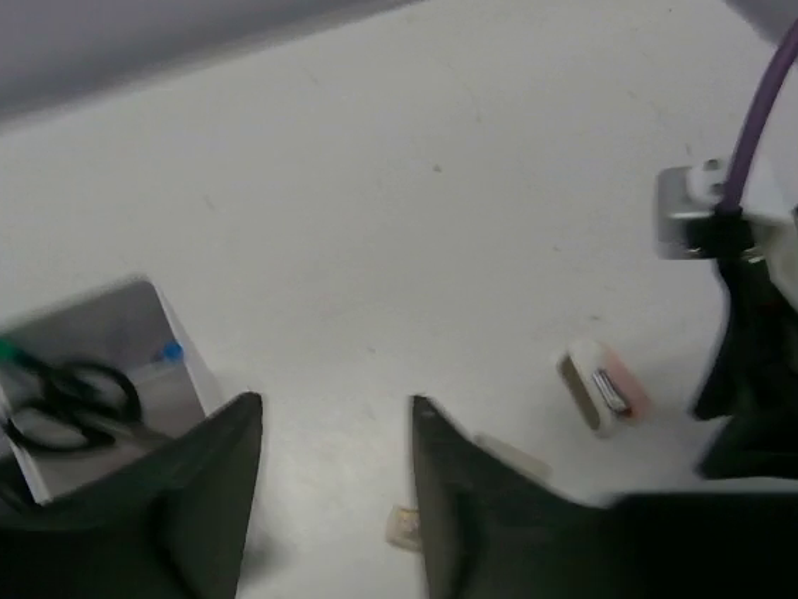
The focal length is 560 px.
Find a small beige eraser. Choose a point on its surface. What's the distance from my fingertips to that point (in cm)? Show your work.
Where the fingertips would meet: pixel (333, 406), depth ≈ 14.9 cm
Small beige eraser: pixel (403, 527), depth ≈ 36.6 cm
Ahead = object depth − fingertip depth = 36.6 − 14.9 = 21.7 cm
Right of the fingertips ≈ 3.8 cm
Down from the fingertips ≈ 10.4 cm
Straight-line distance = √(ahead² + right² + down²) = √(21.7² + 3.8² + 10.4²) = 24.4 cm
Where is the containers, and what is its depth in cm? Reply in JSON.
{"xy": [124, 332], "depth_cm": 32.4}
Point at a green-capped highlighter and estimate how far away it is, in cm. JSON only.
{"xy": [0, 346], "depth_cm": 29.1}
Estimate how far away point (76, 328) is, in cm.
30.8
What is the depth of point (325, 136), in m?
0.521
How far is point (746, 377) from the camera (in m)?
0.273
